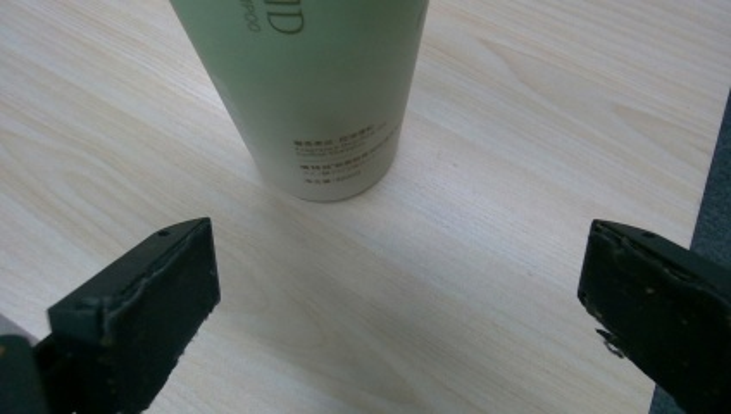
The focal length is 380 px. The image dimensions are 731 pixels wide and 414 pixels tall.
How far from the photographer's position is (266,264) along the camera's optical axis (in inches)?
7.04

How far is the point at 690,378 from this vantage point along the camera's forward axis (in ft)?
0.21

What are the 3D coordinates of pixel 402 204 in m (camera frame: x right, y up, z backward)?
(0.019, 0.001, -0.192)

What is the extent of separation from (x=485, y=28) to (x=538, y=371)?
0.652ft

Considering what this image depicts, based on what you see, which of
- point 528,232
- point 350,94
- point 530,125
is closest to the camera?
point 350,94

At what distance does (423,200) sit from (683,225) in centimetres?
13.5

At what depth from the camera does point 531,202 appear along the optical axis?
0.636ft

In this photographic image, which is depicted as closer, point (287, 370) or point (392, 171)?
point (287, 370)

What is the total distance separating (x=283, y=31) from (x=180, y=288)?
0.207 feet

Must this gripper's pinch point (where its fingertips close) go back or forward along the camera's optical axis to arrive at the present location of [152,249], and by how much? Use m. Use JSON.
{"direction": "back", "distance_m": 0.039}

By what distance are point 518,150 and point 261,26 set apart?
159 mm

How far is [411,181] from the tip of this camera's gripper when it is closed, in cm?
8.7

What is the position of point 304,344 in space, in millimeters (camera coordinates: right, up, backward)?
(-27, -61, -167)

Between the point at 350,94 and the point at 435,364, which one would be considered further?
the point at 435,364

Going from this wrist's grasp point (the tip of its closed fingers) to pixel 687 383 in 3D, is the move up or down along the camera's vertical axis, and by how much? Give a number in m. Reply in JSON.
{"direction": "down", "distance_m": 0.025}

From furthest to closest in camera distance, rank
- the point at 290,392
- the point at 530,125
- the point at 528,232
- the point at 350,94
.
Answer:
the point at 530,125 → the point at 528,232 → the point at 290,392 → the point at 350,94

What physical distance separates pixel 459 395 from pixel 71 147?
0.755 feet

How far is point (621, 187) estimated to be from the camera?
7.82 inches

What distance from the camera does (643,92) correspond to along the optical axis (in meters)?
0.22

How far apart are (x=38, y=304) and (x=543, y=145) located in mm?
262

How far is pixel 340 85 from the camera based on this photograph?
0.369ft

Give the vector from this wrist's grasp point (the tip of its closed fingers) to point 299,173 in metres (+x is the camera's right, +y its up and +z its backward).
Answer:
(-0.037, 0.021, -0.048)

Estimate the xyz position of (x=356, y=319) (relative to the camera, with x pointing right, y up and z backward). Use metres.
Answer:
(-0.004, -0.052, -0.171)

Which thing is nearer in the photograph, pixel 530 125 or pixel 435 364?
pixel 435 364

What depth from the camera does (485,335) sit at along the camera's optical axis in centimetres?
17.0

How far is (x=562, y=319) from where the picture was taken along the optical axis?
0.570ft

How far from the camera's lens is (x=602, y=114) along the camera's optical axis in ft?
0.70
